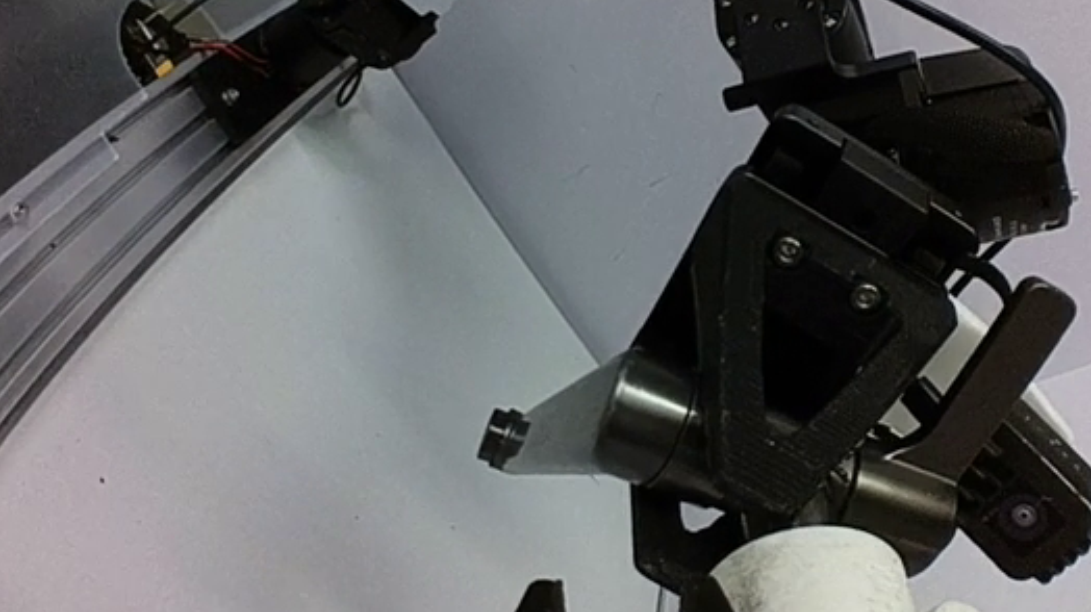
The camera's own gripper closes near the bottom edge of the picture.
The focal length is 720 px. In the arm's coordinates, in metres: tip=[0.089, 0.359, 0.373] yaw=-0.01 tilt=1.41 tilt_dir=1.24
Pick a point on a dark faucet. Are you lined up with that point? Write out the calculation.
Dark faucet: pixel (673, 427)
Going straight down, the gripper lands: left of the image
Offset right in the image ≈ 0.022 m
Offset up in the image ≈ 0.039 m
Image right, in the arm's axes = (cos(yaw), sin(yaw)) = (cos(-0.01), sin(-0.01)) = (1.000, -0.010)
Image up, in the arm's axes = (-sin(yaw), cos(yaw)) = (0.010, 1.000)
Move = offset right × image right + offset up × image up = 0.022 × (1.000, -0.010) + 0.039 × (0.010, 1.000) = (0.022, 0.039) m
New position = tip + move = (0.089, 0.359) + (0.022, 0.039) = (0.111, 0.398) m
Distance to move = √(0.022² + 0.039²) = 0.045 m
Lined up (within 0.02 m)? 0.045 ≥ 0.02, so no
